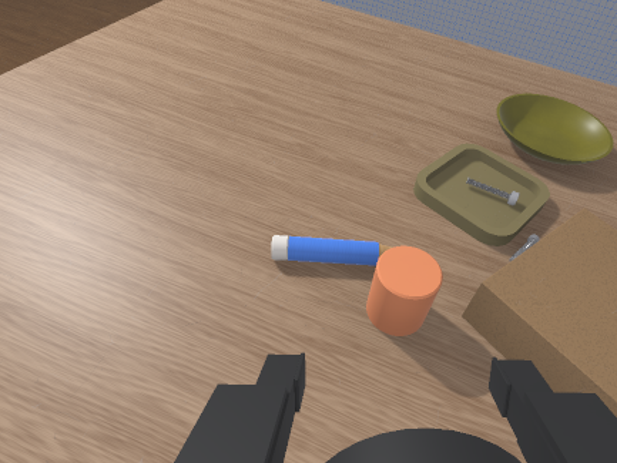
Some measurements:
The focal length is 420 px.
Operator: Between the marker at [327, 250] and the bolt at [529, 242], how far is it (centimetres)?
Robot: 16.0 centimeters.
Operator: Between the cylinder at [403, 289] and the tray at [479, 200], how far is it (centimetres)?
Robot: 15.9 centimeters.
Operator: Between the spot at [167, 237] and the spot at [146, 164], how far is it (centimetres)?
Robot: 8.4 centimeters.
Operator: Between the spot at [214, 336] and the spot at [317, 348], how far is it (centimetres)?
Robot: 6.2 centimeters.
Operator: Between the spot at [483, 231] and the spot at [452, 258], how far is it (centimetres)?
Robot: 3.4 centimeters.
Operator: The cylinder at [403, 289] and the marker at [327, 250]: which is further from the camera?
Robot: The marker.
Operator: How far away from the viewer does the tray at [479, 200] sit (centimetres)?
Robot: 34.3 centimeters.
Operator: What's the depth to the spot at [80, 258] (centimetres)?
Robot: 29.2 centimeters.
